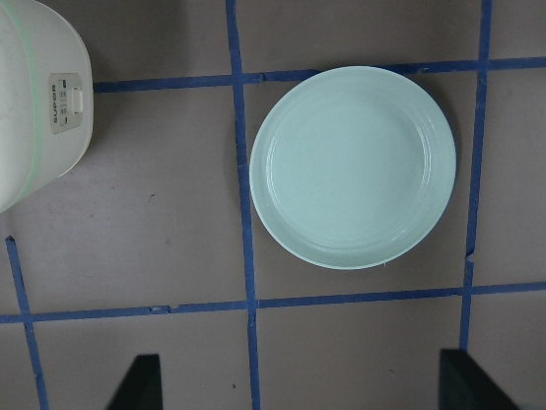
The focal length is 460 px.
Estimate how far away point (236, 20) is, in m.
0.426
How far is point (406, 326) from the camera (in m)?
0.515
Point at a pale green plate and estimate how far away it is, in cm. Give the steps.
Position in the image: (354, 157)
Edge pixels: (250, 168), (454, 168)
Size in pixels = 454 - 250 = 204 px
Real size ≈ 20.1 cm
Distance from the camera = focal length × real size / size in pixels = 460 × 20.1 / 204 = 45.3 cm
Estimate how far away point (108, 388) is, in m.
0.527
